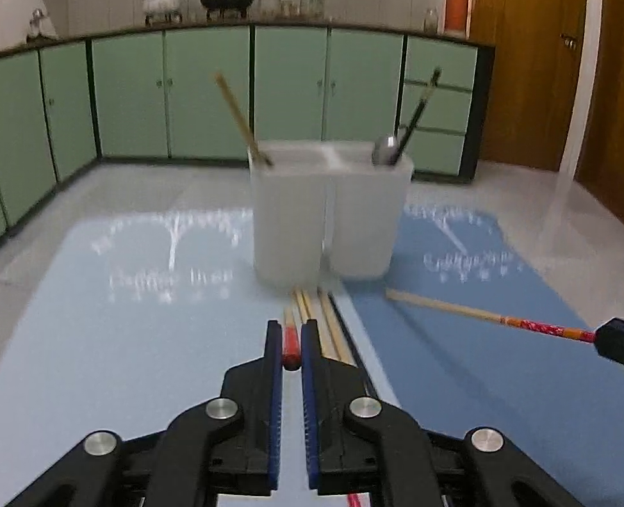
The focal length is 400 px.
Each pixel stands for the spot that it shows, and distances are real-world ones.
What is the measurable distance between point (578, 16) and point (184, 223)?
9.382 ft

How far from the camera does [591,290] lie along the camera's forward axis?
4.132 ft

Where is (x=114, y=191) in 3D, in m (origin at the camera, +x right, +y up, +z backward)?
(-0.962, 0.294, -1.736)

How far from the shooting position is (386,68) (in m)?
1.706

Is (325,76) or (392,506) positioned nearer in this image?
(392,506)

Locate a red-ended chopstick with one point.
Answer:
(291, 350)

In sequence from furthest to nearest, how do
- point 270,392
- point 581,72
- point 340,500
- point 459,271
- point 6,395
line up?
point 581,72
point 459,271
point 6,395
point 340,500
point 270,392

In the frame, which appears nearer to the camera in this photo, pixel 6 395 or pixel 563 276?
pixel 6 395

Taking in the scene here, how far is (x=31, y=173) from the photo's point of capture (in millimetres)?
1412

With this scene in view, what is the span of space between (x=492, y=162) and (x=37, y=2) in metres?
3.234

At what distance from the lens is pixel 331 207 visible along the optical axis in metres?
0.358

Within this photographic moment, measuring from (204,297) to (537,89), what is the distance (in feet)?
8.818

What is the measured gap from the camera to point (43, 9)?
1.714 meters

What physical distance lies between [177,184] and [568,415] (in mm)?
1877

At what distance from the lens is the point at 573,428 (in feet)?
0.799

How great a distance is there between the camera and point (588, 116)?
6.865 feet

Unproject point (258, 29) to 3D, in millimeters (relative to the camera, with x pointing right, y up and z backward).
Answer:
(-244, 1062, -1635)

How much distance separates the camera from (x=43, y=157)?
4.878 ft
